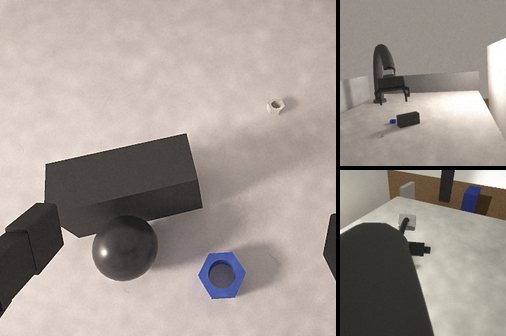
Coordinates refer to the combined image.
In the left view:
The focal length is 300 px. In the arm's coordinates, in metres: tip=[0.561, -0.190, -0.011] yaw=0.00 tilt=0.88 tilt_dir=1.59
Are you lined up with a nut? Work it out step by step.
Nut: at (224, 260)
Going straight down, the gripper lands at: (203, 268)
Gap right in the picture: about 0.013 m
Gap up in the picture: about 0.005 m
Picture right, in the arm's axes = (cos(yaw), sin(yaw)) = (cos(0.00), sin(0.00)) = (1.000, 0.000)
Picture up, in the arm's axes = (-sin(yaw), cos(yaw)) = (0.000, 1.000)
Move = gap right * picture right + gap up * picture up = 0.013 * (1.000, 0.000) + 0.005 * (0.000, 1.000) = (0.013, 0.005) m
Target = tip + move = (0.561, -0.190) + (0.013, 0.005) = (0.574, -0.185) m
Distance to move = sqrt(0.013^2 + 0.005^2) = 0.014 m
Lined up (within 0.02 m)? 0.014 < 0.02, so yes
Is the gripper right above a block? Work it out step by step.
Block: at (124, 184)
Going straight down, the gripper lands at: (203, 268)
Gap right in the picture: about -0.048 m
Gap up in the picture: about 0.041 m
Picture right, in the arm's axes = (cos(yaw), sin(yaw)) = (cos(0.00), sin(0.00)) = (1.000, 0.000)
Picture up, in the arm's axes = (-sin(yaw), cos(yaw)) = (0.000, 1.000)
Move = gap right * picture right + gap up * picture up = -0.048 * (1.000, 0.000) + 0.041 * (0.000, 1.000) = (-0.048, 0.041) m
Target = tip + move = (0.561, -0.190) + (-0.048, 0.041) = (0.513, -0.149) m
Distance to move = sqrt((-0.048)^2 + 0.041^2) = 0.063 m
Lined up (within 0.02 m)? 0.063 >= 0.02, so no
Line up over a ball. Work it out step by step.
Ball: at (124, 248)
Going straight down, the gripper lands at: (203, 268)
Gap right in the picture: about -0.044 m
Gap up in the picture: about 0.005 m
Picture right, in the arm's axes = (cos(yaw), sin(yaw)) = (cos(0.00), sin(0.00)) = (1.000, 0.000)
Picture up, in the arm's axes = (-sin(yaw), cos(yaw)) = (0.000, 1.000)
Move = gap right * picture right + gap up * picture up = -0.044 * (1.000, 0.000) + 0.005 * (0.000, 1.000) = (-0.044, 0.005) m
Target = tip + move = (0.561, -0.190) + (-0.044, 0.005) = (0.517, -0.185) m
Distance to move = sqrt((-0.044)^2 + 0.005^2) = 0.044 m
Lined up to begin with (within 0.02 m)? 0.044 >= 0.02, so no
